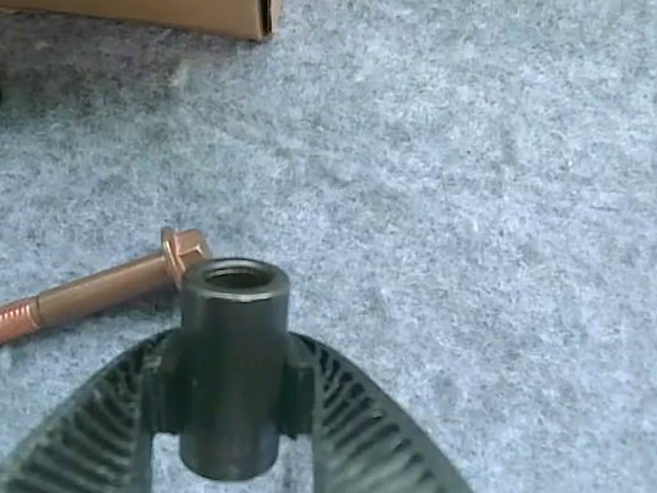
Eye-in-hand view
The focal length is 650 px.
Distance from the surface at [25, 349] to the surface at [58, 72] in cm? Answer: 8.2 cm
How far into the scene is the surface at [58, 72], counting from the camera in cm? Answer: 19.0 cm
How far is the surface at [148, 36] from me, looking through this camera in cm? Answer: 19.4 cm
